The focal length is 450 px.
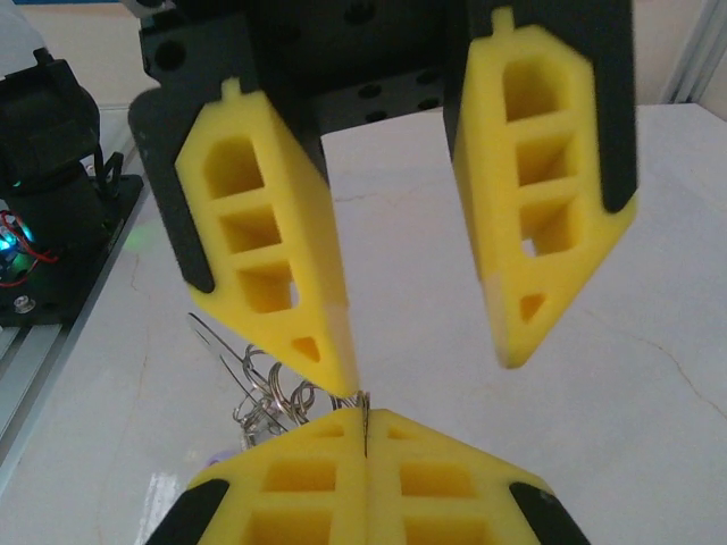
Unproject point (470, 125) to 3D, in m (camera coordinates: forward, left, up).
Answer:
(0.080, -0.020, 0.027)

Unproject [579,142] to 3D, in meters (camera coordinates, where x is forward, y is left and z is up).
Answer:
(0.076, -0.038, 0.022)

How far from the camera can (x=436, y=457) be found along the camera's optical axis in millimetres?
71

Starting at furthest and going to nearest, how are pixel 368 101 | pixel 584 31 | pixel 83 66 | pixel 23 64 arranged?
pixel 83 66 → pixel 23 64 → pixel 368 101 → pixel 584 31

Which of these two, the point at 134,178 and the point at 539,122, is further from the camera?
the point at 134,178

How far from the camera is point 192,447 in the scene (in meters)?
0.255

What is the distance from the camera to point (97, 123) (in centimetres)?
33.8

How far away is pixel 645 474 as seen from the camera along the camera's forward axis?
9.55 inches

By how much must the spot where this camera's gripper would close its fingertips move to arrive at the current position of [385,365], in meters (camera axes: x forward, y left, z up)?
(0.203, -0.015, -0.028)

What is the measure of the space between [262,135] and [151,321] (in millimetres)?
288

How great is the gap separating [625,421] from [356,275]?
0.208m

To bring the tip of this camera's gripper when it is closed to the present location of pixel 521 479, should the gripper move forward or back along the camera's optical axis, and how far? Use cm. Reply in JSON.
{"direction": "back", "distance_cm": 3.0}

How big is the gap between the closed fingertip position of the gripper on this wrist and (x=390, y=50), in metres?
0.086

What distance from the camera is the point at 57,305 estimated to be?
1.076 feet

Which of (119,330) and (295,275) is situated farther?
(119,330)

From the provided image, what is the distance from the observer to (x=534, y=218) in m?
0.085

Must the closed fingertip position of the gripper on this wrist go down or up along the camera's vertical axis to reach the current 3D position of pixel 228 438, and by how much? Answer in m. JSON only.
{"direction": "down", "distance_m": 0.064}

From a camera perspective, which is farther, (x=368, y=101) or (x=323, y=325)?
(x=368, y=101)

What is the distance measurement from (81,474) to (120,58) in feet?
1.771

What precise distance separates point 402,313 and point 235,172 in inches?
10.00

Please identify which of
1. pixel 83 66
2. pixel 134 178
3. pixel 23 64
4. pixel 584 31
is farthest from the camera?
pixel 83 66

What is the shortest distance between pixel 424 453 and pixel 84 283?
14.01 inches

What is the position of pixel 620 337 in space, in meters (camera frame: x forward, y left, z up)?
(0.313, -0.183, -0.046)

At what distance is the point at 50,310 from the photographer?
324 millimetres

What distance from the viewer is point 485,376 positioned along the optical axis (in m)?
0.290

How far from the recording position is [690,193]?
0.448 metres

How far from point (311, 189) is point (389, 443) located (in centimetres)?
5.7
